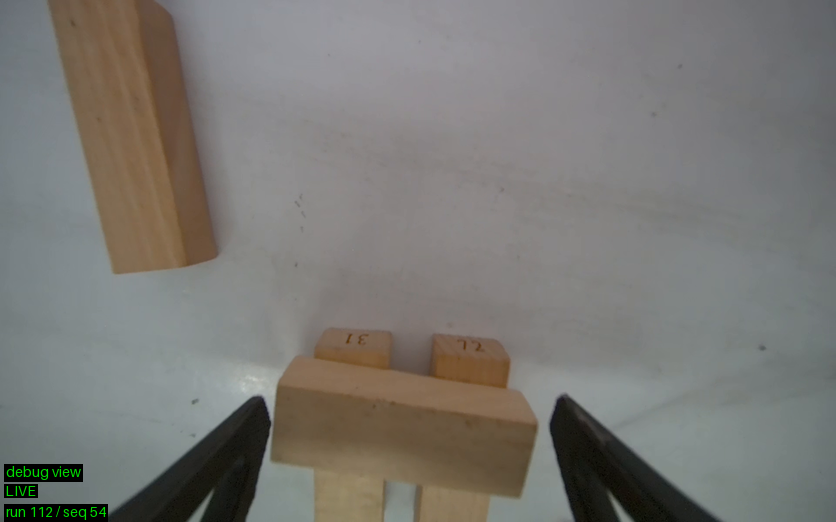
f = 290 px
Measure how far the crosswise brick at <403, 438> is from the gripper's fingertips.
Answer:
around 10mm
